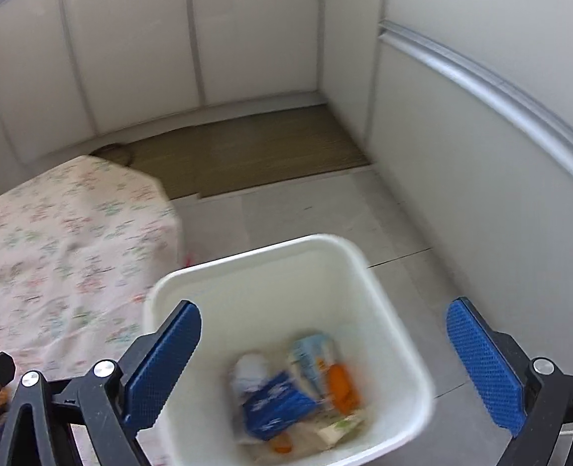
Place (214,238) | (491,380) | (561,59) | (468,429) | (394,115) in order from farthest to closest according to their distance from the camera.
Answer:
(214,238) > (394,115) > (468,429) > (561,59) > (491,380)

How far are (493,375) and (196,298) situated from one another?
298mm

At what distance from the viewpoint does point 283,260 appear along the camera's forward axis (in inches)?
12.82

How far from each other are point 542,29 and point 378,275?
20.46 inches

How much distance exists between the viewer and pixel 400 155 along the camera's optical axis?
591 mm

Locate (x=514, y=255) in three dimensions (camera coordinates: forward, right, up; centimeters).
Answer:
(33.3, 30.7, -3.5)

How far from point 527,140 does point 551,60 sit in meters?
0.105

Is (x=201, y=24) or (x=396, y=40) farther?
(x=201, y=24)

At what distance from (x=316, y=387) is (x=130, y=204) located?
15.91 inches

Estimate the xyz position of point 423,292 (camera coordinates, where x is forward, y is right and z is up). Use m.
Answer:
(0.559, 0.269, -0.122)

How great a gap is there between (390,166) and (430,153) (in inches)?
6.54

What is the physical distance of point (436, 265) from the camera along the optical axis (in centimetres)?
59.4

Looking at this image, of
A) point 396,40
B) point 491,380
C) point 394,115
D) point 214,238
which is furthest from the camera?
point 214,238

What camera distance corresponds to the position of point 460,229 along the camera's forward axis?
0.448m

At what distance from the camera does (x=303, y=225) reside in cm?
69.7

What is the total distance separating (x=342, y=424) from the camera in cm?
36.0

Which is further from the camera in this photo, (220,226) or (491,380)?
(220,226)

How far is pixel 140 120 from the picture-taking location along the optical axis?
0.915m

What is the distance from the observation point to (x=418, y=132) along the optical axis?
0.500m

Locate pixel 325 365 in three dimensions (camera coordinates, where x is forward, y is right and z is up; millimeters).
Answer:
(433, 55, -202)

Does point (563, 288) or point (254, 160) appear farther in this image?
point (254, 160)

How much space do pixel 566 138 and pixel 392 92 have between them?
39.6cm

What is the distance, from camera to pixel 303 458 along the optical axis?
0.349m
